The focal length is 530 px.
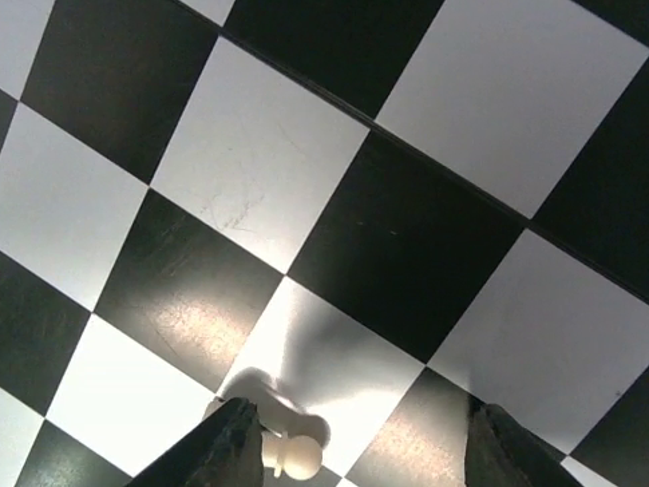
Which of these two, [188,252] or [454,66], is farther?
[188,252]

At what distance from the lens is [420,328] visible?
3.78 inches

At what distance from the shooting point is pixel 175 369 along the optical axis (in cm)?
11.2

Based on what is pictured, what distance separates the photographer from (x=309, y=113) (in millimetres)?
92

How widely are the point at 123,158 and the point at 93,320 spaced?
0.036 meters

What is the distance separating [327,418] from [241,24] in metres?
0.076

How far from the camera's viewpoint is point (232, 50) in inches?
3.67

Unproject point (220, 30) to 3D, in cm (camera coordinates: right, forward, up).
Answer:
(-1.8, 9.3, 3.7)

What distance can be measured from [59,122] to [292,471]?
8.3 centimetres

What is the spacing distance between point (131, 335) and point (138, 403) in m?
0.016

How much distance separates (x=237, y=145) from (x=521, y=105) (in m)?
0.050

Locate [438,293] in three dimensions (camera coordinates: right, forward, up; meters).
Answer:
(0.021, 0.094, -0.009)

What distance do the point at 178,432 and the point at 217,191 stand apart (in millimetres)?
54

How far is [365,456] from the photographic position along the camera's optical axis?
0.346 feet

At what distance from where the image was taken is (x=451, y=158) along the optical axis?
88mm

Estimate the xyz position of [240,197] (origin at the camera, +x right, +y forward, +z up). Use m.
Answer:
(-0.016, 0.099, 0.009)

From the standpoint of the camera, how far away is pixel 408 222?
0.092 m

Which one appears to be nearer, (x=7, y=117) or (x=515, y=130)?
(x=515, y=130)

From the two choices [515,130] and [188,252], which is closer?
[515,130]

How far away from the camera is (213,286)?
10.5cm

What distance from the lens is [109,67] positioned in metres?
0.100
